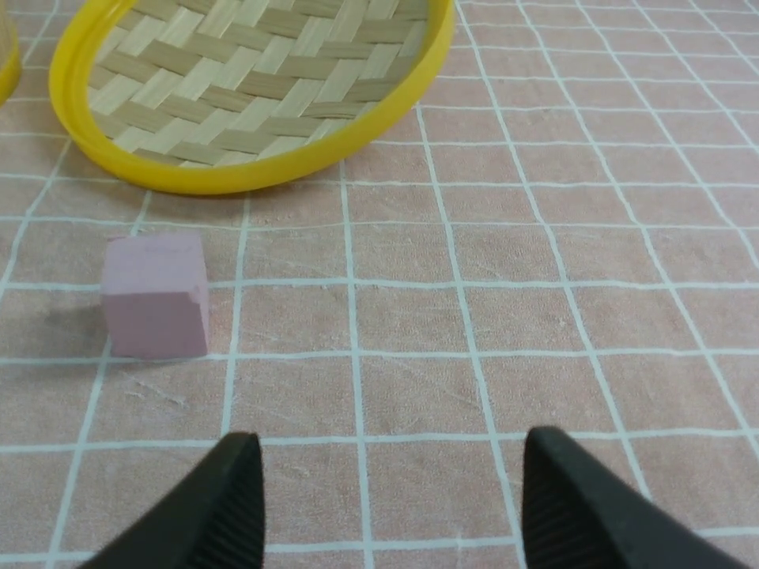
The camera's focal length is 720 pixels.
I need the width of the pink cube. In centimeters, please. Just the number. 3.6
